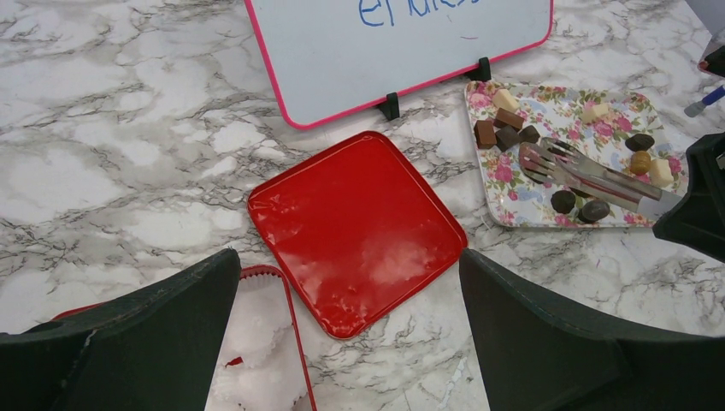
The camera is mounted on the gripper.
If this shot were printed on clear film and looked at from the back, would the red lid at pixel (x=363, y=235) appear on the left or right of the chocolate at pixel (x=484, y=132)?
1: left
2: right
2
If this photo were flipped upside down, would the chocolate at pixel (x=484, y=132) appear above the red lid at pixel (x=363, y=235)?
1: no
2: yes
1
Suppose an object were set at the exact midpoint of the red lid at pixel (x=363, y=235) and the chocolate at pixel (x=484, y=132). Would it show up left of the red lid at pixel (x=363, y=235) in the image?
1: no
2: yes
1
